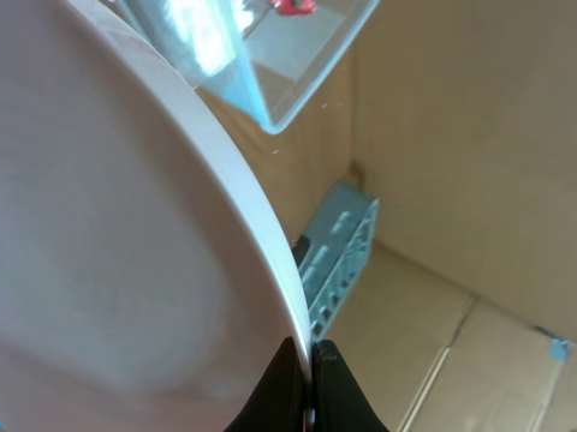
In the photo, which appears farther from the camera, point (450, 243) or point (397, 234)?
point (397, 234)

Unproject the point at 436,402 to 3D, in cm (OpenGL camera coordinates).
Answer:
(43.1, -54.3, -110.2)

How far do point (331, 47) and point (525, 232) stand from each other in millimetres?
667

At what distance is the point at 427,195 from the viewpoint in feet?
2.85

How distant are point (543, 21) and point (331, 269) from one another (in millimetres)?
571

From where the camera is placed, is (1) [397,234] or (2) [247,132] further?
(1) [397,234]

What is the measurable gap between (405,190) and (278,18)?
2.130ft

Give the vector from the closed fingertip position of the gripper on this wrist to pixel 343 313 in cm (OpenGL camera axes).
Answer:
(17.1, -27.9, -114.2)

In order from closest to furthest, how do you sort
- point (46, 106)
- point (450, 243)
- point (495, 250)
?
point (46, 106) → point (495, 250) → point (450, 243)

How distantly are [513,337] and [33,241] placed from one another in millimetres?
1286

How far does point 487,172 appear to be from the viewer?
2.258ft

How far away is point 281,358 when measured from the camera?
3.14 inches

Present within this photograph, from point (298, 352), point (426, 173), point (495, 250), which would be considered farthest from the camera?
point (495, 250)

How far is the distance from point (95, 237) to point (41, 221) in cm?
2.0

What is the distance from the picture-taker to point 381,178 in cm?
93.4

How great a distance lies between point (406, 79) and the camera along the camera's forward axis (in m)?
0.63

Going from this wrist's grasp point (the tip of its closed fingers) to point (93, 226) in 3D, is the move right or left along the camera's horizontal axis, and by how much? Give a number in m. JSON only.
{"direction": "left", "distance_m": 0.068}

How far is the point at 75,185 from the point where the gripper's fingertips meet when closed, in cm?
8.8

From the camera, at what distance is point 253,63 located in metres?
0.32

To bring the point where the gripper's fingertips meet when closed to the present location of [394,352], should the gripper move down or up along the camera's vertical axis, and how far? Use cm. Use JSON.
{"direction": "down", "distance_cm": 38.0}

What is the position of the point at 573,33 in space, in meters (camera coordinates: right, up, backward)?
(0.316, 0.203, -0.412)

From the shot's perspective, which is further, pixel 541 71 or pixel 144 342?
pixel 541 71

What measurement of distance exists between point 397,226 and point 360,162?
27.4cm

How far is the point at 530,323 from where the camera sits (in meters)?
1.12

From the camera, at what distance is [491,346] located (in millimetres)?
1120

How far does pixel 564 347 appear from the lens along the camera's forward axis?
1083 mm

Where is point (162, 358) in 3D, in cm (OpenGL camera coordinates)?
(-4.6, -5.3, -14.6)
